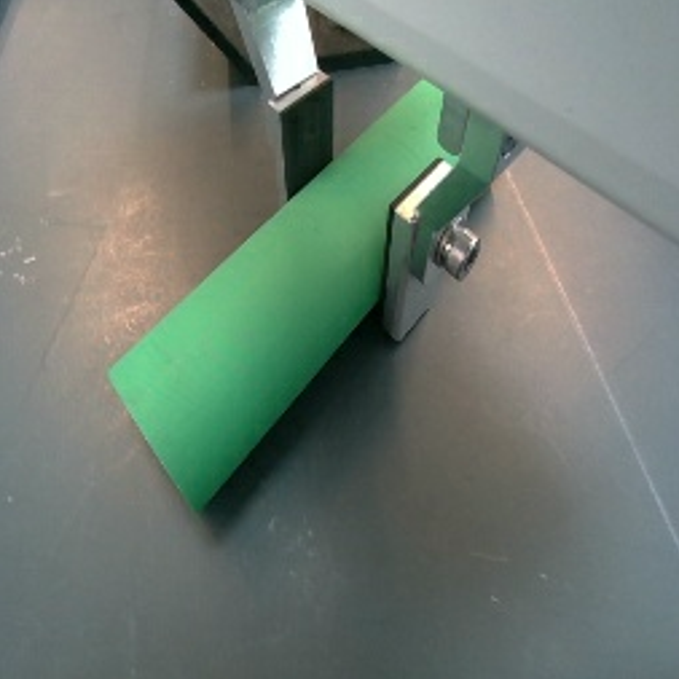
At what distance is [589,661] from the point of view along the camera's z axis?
0.100 meters

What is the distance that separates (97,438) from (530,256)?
0.505ft

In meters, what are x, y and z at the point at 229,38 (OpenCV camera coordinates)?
(-0.051, -0.104, 0.191)

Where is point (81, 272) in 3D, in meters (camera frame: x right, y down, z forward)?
(-0.098, -0.019, 0.156)

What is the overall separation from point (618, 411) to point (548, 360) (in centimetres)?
2.2

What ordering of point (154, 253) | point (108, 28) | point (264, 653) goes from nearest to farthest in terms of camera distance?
point (264, 653) < point (154, 253) < point (108, 28)

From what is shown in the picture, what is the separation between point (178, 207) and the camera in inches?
6.66

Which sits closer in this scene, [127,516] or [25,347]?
[127,516]

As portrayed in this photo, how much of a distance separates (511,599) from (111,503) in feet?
0.363

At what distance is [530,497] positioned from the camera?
0.383 feet

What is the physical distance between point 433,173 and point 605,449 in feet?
0.257

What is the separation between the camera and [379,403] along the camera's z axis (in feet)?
0.427

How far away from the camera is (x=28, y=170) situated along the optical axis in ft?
0.596

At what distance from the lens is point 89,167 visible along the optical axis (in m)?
0.182

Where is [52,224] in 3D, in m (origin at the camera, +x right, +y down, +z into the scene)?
(-0.117, -0.035, 0.167)

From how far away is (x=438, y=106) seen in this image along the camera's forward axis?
0.518 ft

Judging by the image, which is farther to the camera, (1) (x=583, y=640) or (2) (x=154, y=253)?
(2) (x=154, y=253)

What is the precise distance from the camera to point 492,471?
0.395ft

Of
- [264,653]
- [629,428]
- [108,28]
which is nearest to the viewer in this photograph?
[264,653]

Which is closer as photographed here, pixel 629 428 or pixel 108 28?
pixel 629 428

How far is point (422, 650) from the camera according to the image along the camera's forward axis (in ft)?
0.333

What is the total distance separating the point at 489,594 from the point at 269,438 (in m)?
0.068

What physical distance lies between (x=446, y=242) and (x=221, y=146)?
0.378ft
